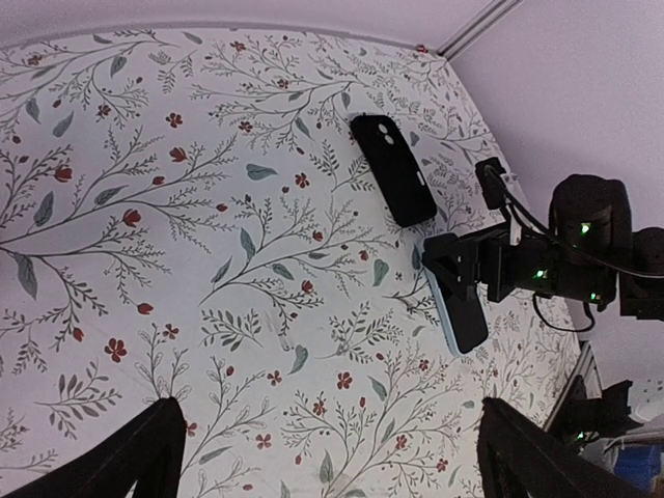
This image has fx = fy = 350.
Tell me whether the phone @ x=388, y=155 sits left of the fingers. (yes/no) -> no
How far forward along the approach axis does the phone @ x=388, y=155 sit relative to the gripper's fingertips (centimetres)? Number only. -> 37.8
